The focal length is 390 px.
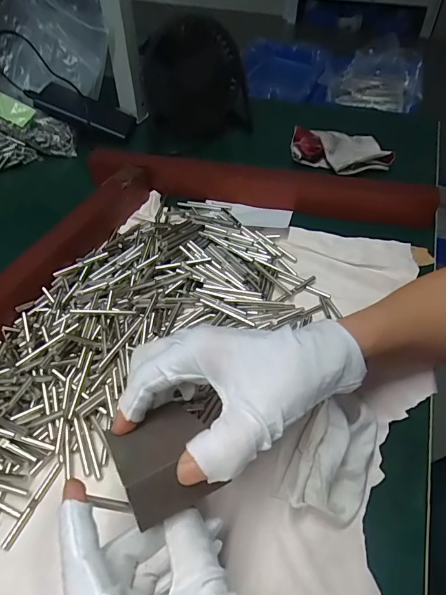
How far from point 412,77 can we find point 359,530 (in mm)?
1214

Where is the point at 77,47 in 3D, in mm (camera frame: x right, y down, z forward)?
(-201, -344, 543)

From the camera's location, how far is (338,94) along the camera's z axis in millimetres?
1251

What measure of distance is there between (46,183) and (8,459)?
407mm

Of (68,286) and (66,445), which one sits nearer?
(66,445)

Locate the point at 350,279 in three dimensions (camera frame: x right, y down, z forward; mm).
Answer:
(120, -17, 372)

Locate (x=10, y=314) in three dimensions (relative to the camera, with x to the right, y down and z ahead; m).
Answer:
(-0.181, 0.015, 0.336)

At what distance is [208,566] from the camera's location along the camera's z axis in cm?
17.9

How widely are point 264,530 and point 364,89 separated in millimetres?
1328

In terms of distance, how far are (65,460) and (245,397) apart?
15.3cm

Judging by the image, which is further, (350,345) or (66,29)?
(66,29)

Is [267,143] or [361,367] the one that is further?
[267,143]

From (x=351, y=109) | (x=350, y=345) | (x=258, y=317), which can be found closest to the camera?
(x=350, y=345)

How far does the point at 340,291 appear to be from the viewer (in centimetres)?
36.4

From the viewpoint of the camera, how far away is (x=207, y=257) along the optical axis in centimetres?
37.2

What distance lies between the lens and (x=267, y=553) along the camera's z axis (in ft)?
0.775

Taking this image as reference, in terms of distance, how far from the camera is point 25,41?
52.7 centimetres

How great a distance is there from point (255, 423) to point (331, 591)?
0.390 feet

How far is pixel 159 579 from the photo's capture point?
7.73 inches

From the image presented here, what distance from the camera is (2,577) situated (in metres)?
0.232

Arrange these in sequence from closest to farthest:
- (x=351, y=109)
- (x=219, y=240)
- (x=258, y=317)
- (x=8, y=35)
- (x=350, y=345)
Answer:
1. (x=350, y=345)
2. (x=258, y=317)
3. (x=219, y=240)
4. (x=8, y=35)
5. (x=351, y=109)

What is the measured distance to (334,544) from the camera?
0.236 metres

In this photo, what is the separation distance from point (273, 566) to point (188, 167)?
387mm
